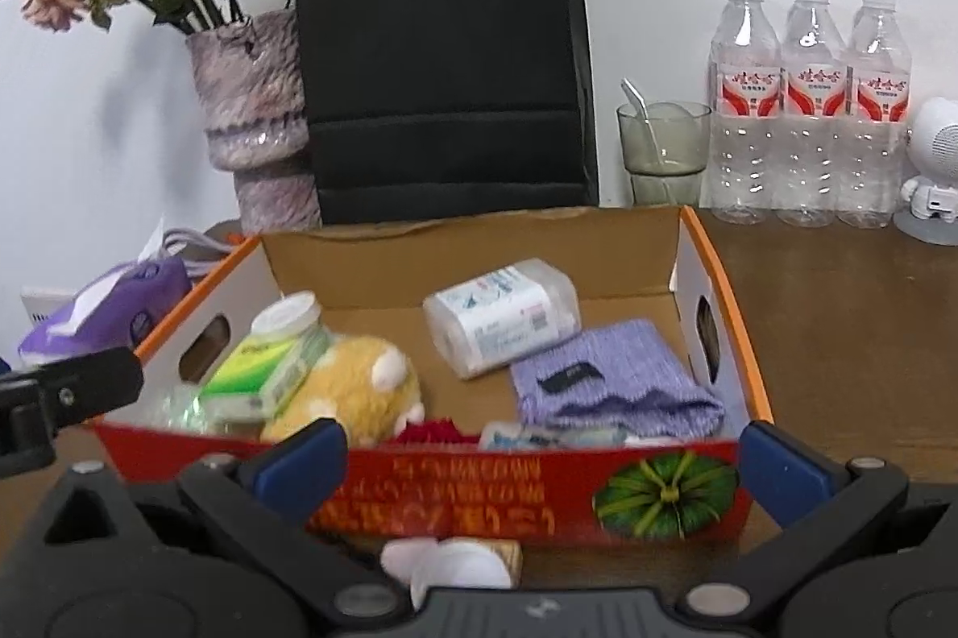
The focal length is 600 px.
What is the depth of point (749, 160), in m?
0.515
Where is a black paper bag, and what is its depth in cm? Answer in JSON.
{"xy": [445, 67], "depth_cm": 46.6}
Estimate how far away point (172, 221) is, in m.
0.744
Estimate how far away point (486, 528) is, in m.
0.242
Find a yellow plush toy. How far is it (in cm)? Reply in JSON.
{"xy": [361, 383], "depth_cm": 28.5}
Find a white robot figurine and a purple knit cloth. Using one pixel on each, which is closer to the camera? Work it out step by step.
White robot figurine: at (947, 143), depth ~ 44.3 cm
Purple knit cloth: at (611, 376), depth ~ 34.6 cm
Depths: 34.6 < 44.3
Closer: purple knit cloth
